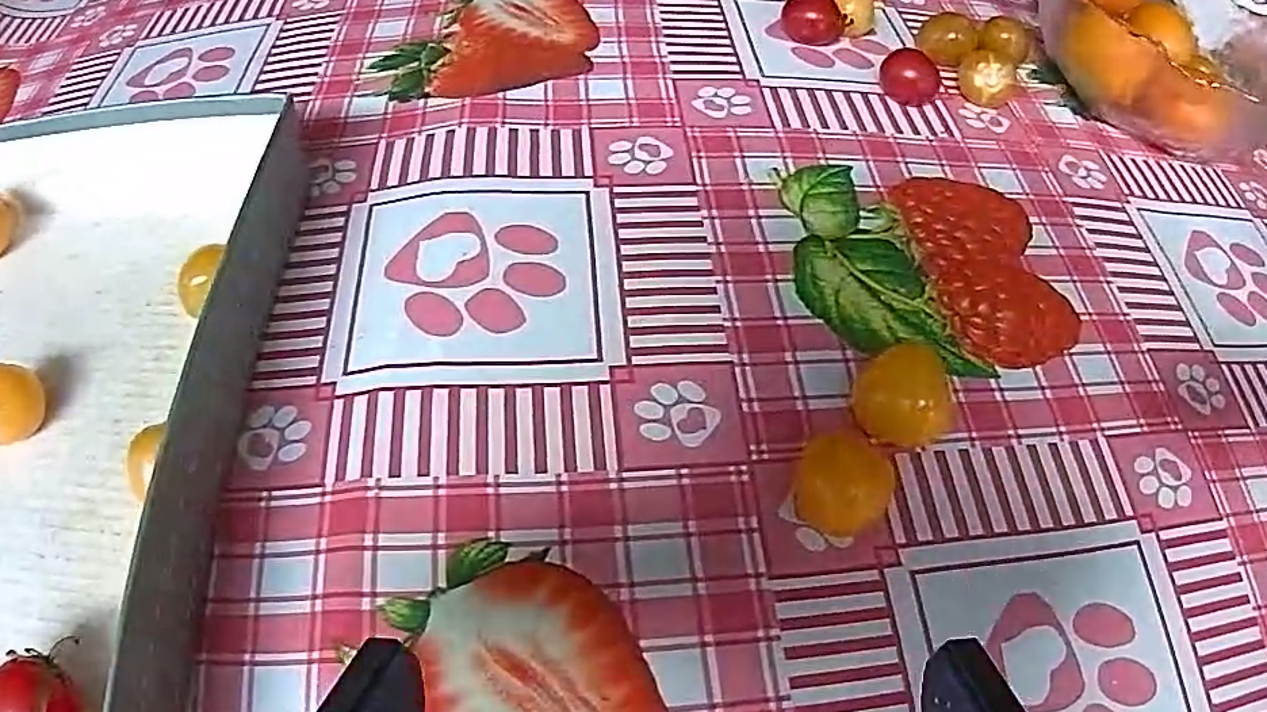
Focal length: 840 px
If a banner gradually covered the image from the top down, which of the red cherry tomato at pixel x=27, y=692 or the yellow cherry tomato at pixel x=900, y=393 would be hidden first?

the yellow cherry tomato

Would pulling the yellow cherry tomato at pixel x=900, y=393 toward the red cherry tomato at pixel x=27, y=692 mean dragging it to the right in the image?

no

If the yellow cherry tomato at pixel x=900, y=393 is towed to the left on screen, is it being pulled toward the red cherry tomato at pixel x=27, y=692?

yes

